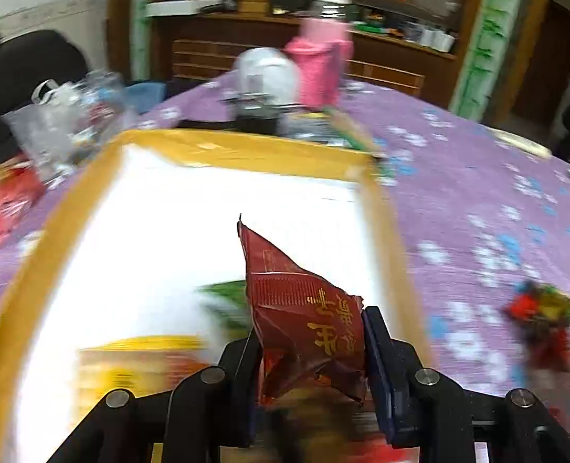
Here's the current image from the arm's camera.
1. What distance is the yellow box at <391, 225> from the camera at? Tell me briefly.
Depth: 21.2 centimetres.
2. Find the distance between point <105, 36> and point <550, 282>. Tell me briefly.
Close to 195.2 centimetres.
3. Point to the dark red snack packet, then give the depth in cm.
<307, 320>, 8.6 centimetres
